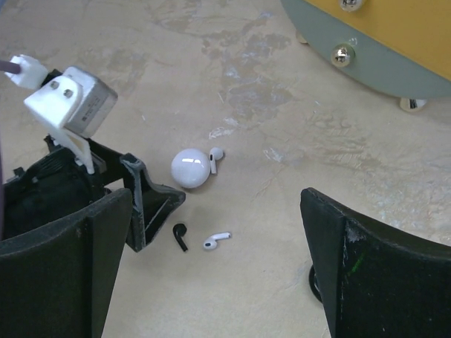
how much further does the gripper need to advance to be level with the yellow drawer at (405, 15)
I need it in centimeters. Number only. 13.9
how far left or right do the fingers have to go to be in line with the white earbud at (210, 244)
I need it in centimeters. 0.7 left
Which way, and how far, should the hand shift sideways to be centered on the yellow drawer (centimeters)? 14.1 right
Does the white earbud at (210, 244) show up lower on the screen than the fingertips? yes
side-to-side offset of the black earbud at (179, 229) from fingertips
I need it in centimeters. 4.4 left
